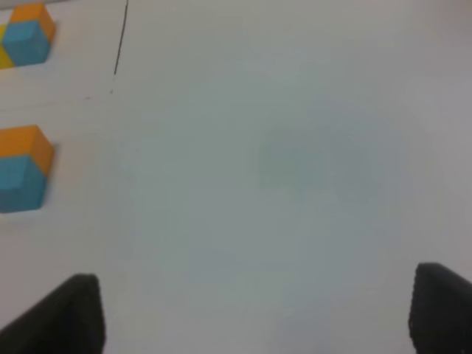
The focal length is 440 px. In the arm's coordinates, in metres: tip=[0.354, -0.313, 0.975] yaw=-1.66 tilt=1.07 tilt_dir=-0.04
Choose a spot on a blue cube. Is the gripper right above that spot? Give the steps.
Blue cube: pixel (18, 184)
Going straight down, the gripper lands: below the picture
Error right in the picture: about -0.223 m
Error up in the picture: about 0.207 m
Picture right, in the arm's axes = (cos(yaw), sin(yaw)) = (cos(-1.66), sin(-1.66)) = (-0.089, -0.996)
Picture up, in the arm's axes = (-sin(yaw), cos(yaw)) = (0.996, -0.089)
Move = error right * picture right + error up * picture up = -0.223 * (-0.089, -0.996) + 0.207 * (0.996, -0.089) = (0.226, 0.204) m
Target = tip + move = (0.354, -0.313) + (0.226, 0.204) = (0.580, -0.109) m
Distance to move = sqrt(0.226^2 + 0.204^2) = 0.304 m
Lined up (within 0.02 m)? 0.304 >= 0.02, so no
